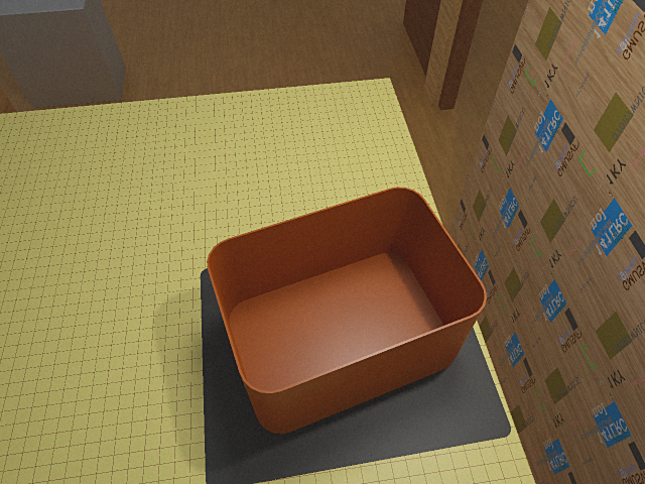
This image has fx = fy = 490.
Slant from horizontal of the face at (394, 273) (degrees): 0 degrees
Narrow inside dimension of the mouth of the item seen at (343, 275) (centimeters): 22.0 cm
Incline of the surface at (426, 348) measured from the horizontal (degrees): 90 degrees
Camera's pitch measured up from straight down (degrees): 36 degrees
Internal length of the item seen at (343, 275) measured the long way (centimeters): 31.4 cm
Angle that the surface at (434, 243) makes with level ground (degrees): 90 degrees
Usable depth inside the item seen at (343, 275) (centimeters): 16.9 cm
